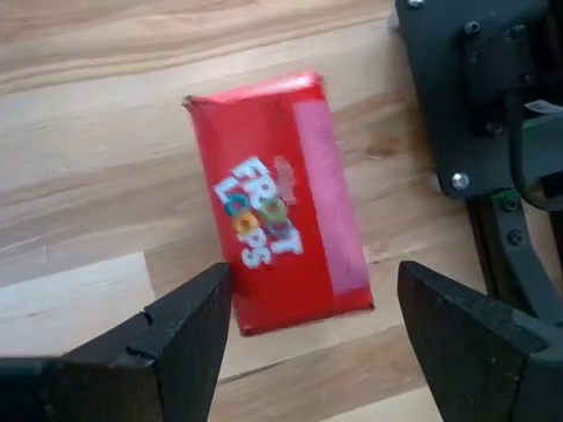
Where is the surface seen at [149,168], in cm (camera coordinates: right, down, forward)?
(-7.8, -2.5, 22.5)

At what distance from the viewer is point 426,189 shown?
242mm

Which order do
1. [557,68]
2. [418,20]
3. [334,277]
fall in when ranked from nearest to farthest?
[334,277]
[557,68]
[418,20]

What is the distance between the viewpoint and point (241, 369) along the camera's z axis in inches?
9.22

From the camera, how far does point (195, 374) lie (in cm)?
7.6

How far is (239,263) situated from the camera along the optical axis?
12.7cm

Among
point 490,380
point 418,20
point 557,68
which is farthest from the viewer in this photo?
point 418,20

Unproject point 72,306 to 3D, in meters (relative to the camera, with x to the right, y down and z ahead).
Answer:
(-0.123, 0.056, 0.223)

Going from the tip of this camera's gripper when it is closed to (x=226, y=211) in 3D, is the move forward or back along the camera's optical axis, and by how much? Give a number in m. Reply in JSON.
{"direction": "forward", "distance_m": 0.018}

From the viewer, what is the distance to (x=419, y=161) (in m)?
0.241

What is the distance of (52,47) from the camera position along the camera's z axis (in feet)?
0.712

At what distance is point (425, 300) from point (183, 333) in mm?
55

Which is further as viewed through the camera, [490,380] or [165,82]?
[165,82]

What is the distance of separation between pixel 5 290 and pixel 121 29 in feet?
0.542

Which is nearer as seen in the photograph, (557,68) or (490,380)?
(490,380)

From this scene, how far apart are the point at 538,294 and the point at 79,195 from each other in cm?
26.9

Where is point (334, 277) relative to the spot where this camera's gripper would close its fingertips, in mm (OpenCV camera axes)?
(6, 3, 14)

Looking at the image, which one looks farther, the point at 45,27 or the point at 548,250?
the point at 548,250

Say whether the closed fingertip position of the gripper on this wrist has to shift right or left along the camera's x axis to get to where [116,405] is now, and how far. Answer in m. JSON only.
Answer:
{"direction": "left", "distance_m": 0.033}

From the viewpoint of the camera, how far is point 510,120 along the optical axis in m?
0.200

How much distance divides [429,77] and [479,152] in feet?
0.168

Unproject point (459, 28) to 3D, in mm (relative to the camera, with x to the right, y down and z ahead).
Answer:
(100, -103, 213)

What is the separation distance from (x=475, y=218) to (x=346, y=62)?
0.127m

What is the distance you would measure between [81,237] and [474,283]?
0.810 feet

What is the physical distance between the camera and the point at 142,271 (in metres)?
0.226

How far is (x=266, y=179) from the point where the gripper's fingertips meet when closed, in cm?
3.6

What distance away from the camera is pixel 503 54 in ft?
0.573
